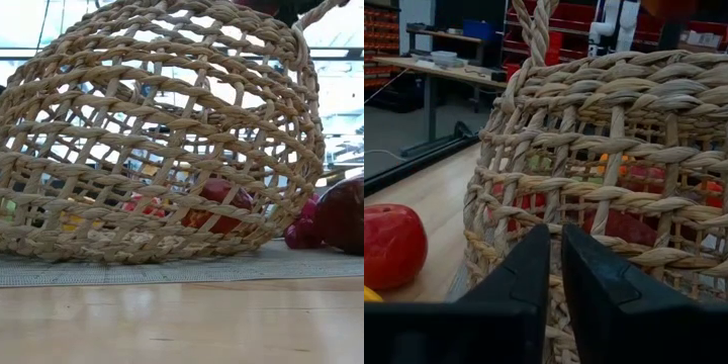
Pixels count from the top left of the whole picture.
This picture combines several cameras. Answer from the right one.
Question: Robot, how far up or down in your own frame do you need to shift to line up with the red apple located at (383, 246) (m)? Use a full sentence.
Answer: According to the wrist camera, the red apple located at (383, 246) sits relative to the claw's center line at 0.092 m down.

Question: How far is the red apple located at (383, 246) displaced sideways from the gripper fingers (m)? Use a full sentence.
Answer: Laterally, the red apple located at (383, 246) lies away from the gripper tips by 0.138 m left.

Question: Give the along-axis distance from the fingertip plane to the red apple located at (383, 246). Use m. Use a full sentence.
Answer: Depth-wise, along the approach, the red apple located at (383, 246) lies in front of the fingers by 0.151 m.

